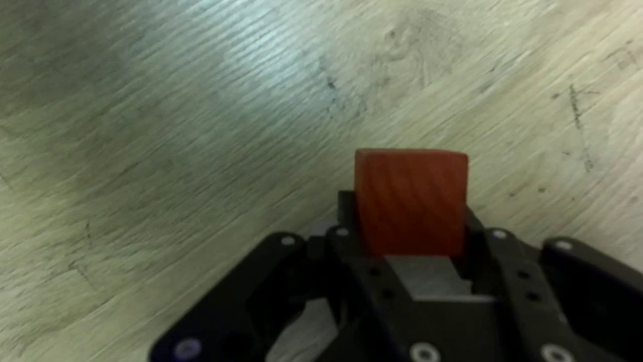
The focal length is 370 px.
- the orange block at (412, 201) measured width: 0.040 meters
